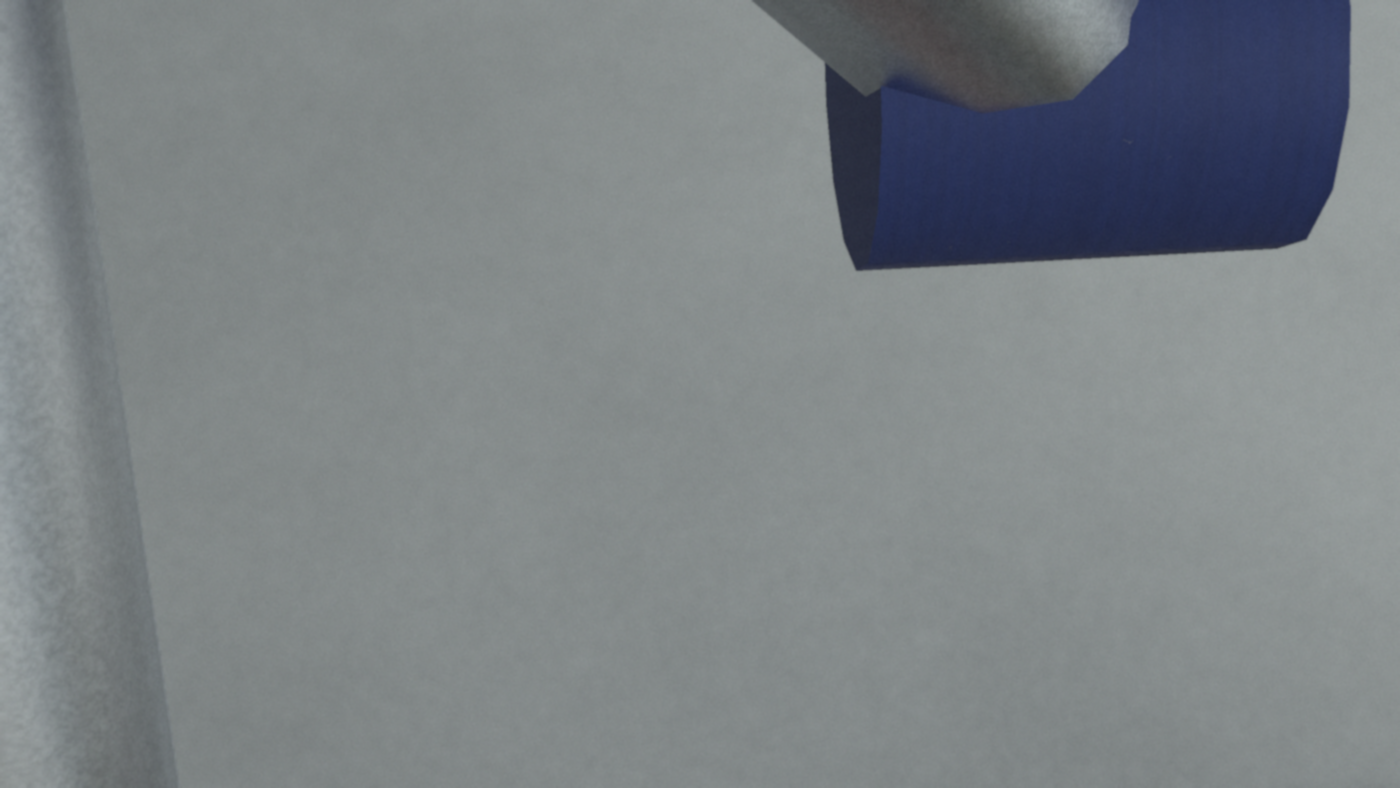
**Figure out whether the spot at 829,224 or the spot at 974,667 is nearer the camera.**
spot at 974,667

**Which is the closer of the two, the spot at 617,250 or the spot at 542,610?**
spot at 542,610

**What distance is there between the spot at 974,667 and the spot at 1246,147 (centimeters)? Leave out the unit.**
23.2

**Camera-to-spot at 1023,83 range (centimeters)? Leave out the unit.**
28.8

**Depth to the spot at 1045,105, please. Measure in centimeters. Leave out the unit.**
29.3

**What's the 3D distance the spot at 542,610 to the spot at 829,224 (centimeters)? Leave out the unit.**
15.2

